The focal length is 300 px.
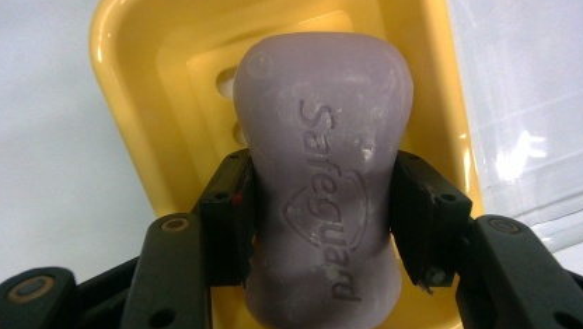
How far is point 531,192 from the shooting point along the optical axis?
12.7 centimetres

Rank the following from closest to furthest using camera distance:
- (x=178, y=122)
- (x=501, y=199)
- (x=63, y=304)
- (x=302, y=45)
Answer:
(x=63, y=304)
(x=302, y=45)
(x=178, y=122)
(x=501, y=199)

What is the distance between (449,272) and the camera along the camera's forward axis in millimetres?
75

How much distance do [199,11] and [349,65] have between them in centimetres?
4.8

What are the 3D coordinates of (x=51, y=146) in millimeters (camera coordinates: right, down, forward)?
(-87, -7, 108)

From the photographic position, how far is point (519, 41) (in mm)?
114

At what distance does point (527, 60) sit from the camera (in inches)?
4.55

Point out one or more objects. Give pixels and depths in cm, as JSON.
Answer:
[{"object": "yellow soap dish", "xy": [128, 86], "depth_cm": 7.6}]

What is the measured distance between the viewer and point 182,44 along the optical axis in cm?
9.5

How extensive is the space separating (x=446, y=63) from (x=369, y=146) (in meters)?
0.033

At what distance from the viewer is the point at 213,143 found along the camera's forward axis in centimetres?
10.5

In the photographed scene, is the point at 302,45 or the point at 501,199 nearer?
the point at 302,45

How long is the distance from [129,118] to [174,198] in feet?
0.075

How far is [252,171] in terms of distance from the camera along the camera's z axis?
0.088 m

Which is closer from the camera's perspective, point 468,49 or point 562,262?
point 468,49

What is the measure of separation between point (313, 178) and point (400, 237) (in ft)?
0.104

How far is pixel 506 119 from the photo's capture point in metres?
0.120

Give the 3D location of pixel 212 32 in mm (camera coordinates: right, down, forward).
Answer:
(-25, -42, 96)
